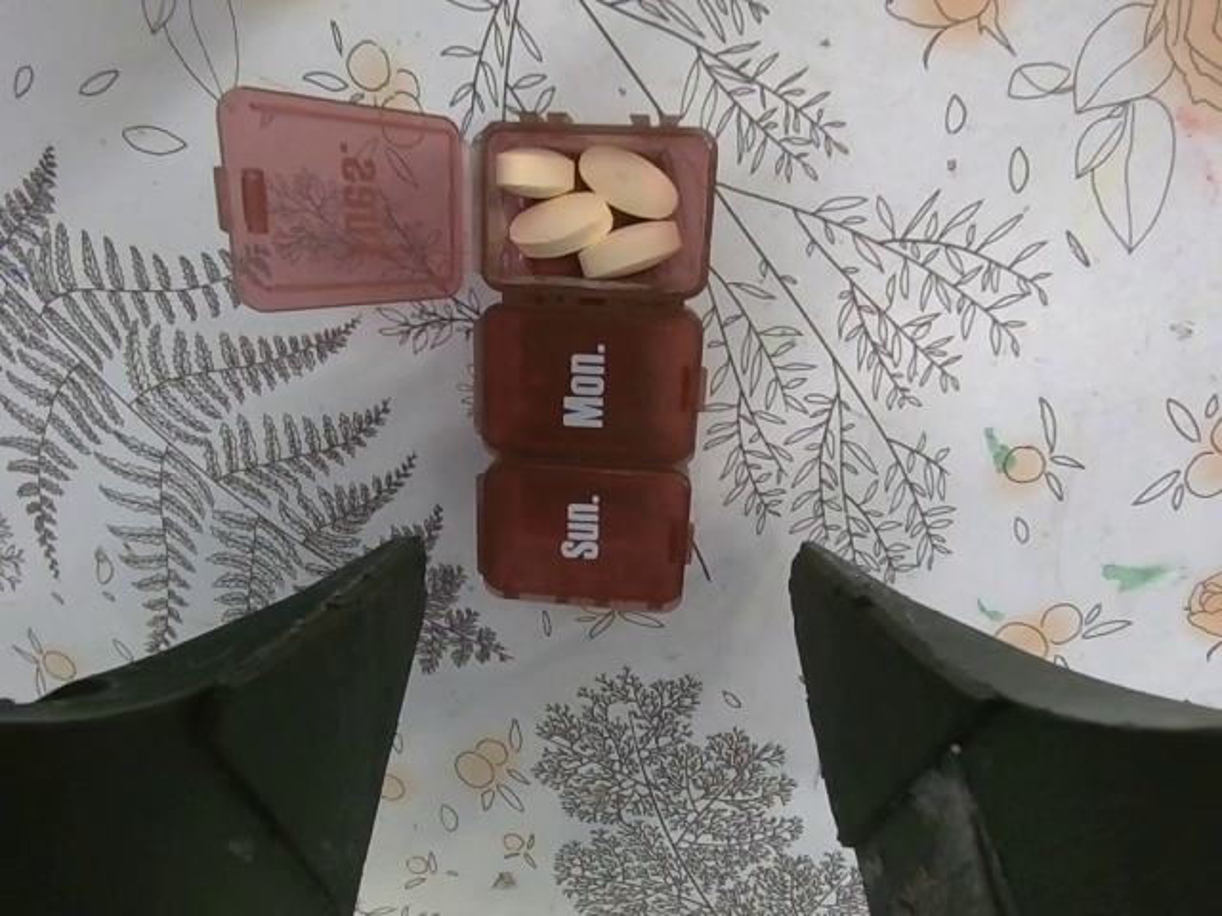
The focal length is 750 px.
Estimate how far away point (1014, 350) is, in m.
0.14
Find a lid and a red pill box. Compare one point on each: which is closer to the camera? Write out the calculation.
Lid: pixel (294, 199), depth ≈ 9.9 cm
Red pill box: pixel (569, 535), depth ≈ 13.9 cm
Comparison: 9.9 < 13.9
Answer: lid
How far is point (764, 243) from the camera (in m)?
0.14
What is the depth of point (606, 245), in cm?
13.5
